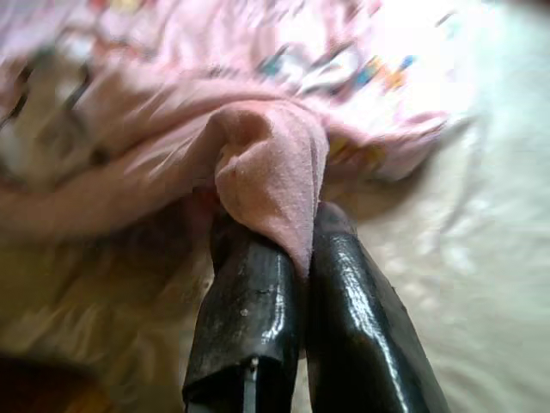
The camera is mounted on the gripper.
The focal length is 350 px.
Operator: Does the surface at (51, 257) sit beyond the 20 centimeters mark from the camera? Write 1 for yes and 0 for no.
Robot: 1
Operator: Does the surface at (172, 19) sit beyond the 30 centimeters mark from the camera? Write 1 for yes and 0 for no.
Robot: 1
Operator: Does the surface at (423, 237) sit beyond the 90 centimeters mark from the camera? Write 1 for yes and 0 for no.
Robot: 0
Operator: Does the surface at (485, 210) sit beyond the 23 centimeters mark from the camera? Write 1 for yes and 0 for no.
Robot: 1
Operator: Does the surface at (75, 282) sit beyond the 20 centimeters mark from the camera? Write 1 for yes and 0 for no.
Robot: 1
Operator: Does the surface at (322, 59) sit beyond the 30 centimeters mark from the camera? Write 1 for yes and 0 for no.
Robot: 1
